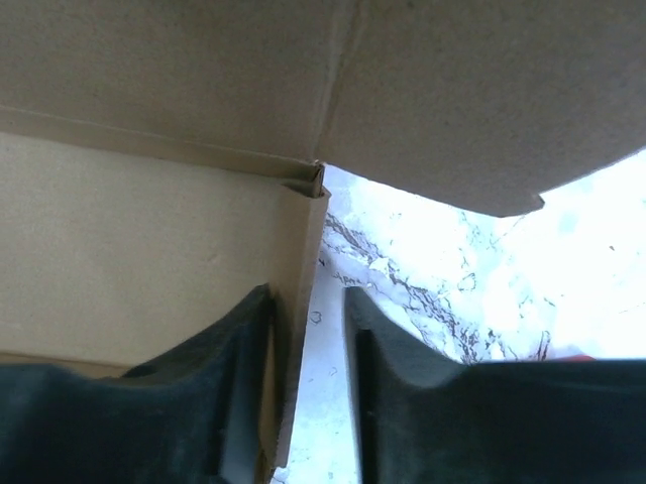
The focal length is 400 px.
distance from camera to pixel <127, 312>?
Somewhere near 16.2 centimeters.

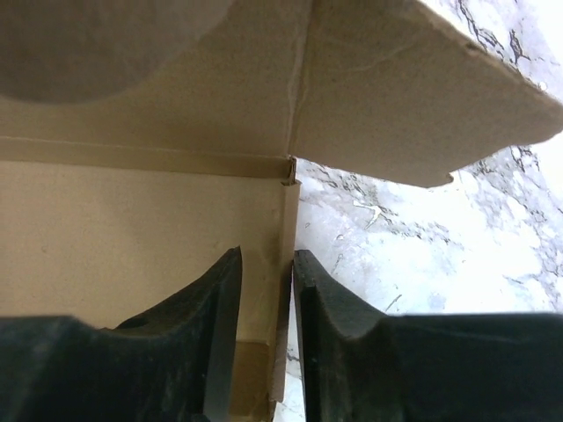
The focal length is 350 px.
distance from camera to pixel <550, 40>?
Somewhere near 17.4 centimeters.

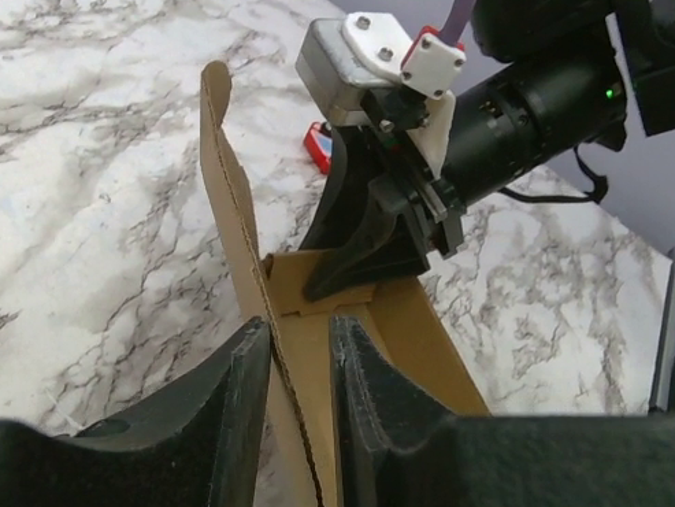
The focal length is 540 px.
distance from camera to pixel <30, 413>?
Somewhere near 26.0 centimeters.

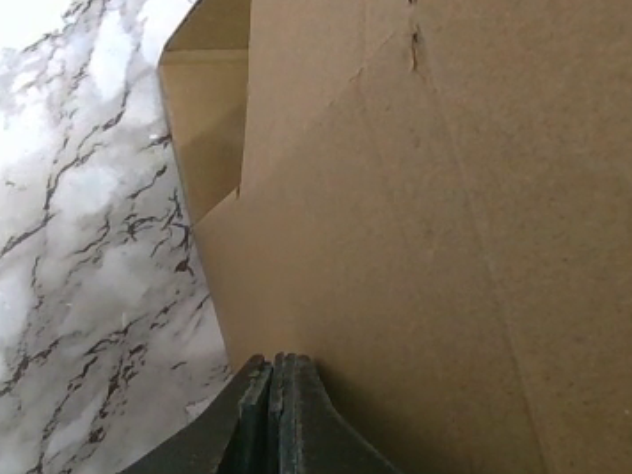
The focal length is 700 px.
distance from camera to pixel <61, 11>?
Somewhere near 20.8 centimeters.

